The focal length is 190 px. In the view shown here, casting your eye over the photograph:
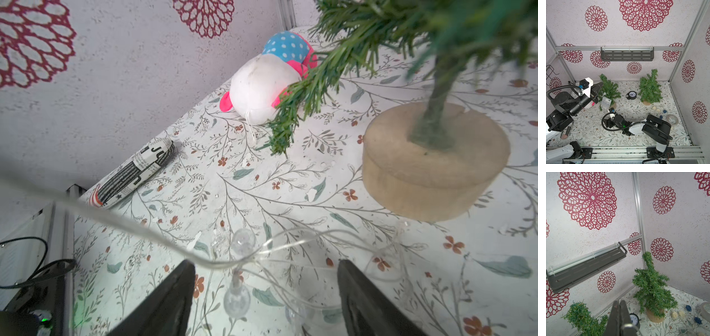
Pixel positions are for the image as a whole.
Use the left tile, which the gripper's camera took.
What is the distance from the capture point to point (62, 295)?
0.237m

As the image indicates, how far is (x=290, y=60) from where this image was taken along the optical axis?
333 millimetres

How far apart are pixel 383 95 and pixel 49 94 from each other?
593 mm

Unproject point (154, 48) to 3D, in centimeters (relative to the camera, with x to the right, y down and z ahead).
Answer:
(-26.1, -25.2, 43.6)

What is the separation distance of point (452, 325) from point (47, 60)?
0.629m

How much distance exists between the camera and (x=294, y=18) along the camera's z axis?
0.620m

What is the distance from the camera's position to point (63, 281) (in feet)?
0.828

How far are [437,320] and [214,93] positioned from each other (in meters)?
0.510

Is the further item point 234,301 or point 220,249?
point 220,249

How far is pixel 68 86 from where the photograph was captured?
0.370m

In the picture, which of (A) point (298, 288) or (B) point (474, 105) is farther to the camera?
(B) point (474, 105)

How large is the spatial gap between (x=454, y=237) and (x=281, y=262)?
0.144 metres

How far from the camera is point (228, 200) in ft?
0.826

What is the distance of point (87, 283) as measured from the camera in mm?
246

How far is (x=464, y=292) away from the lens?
0.432ft

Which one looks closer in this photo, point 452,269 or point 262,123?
point 452,269

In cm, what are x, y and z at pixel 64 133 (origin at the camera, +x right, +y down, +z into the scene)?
(-42.1, -6.1, 39.1)
